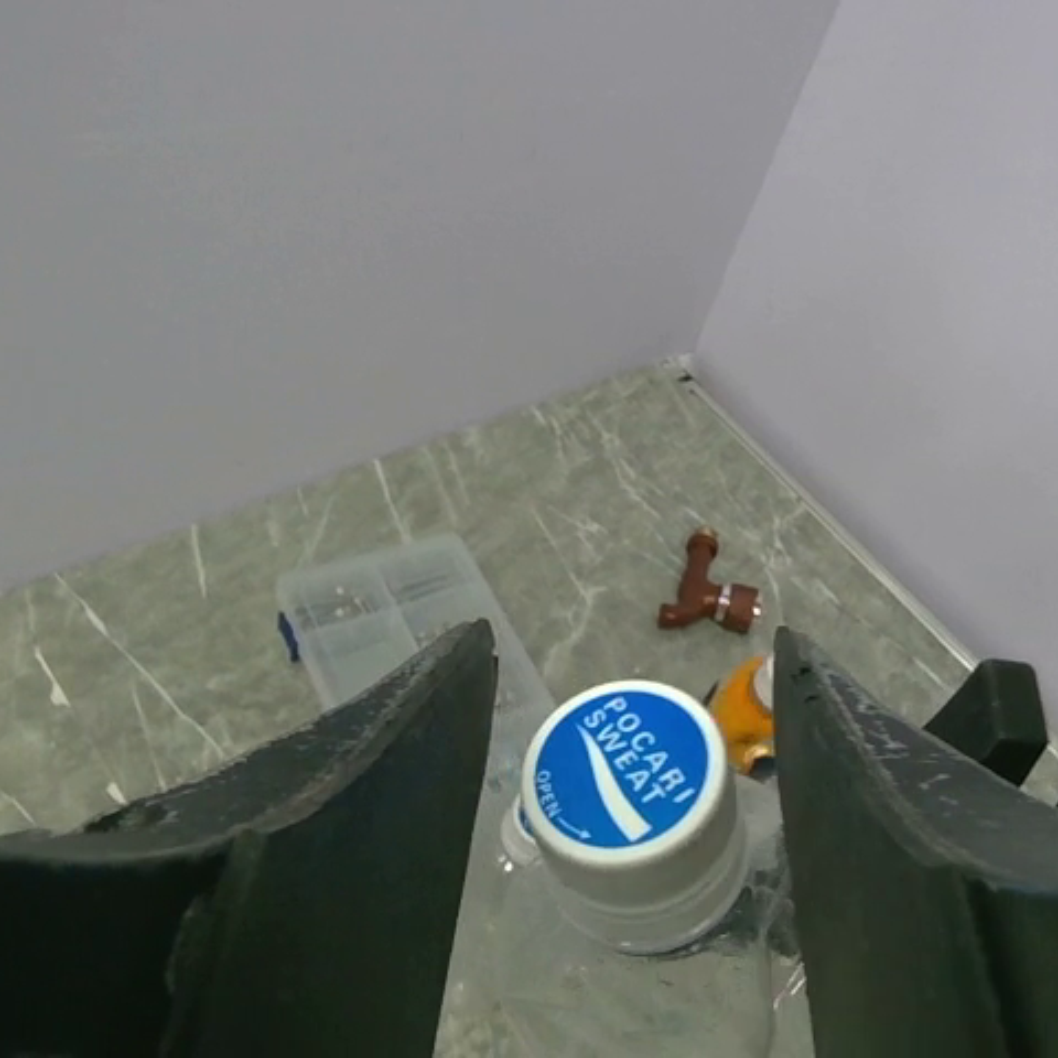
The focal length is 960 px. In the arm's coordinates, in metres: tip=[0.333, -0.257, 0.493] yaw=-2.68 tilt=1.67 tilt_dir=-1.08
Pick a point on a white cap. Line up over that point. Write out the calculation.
White cap: pixel (624, 792)
Spot straight below the gripper: below the image
Error right in the image ~ -0.001 m
Error up in the image ~ -0.026 m, ignoring height (the point only appears above the landing spot because of the viewpoint)
Image right, in the arm's axes = (cos(yaw), sin(yaw)) = (cos(-2.68), sin(-2.68)) = (-0.895, -0.445)
Image up, in the arm's axes = (-sin(yaw), cos(yaw)) = (0.445, -0.895)
Move = error right * image right + error up * image up = -0.001 * (-0.895, -0.445) + (-0.026) * (0.445, -0.895) = (-0.011, 0.024) m
New position = tip + move = (0.333, -0.257) + (-0.011, 0.024) = (0.322, -0.233) m
Length of the move = sqrt((-0.011)**2 + 0.024**2) = 0.026 m
Lined up already (within 0.02 m)? 0.026 >= 0.02, so no
